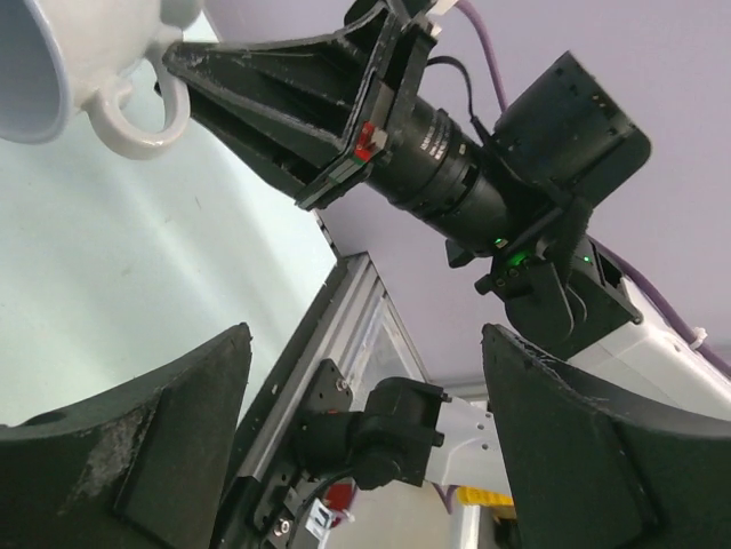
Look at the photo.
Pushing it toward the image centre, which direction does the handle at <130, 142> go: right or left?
Right
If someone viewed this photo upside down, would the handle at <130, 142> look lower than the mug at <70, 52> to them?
No
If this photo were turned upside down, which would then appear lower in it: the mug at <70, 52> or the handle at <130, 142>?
The mug
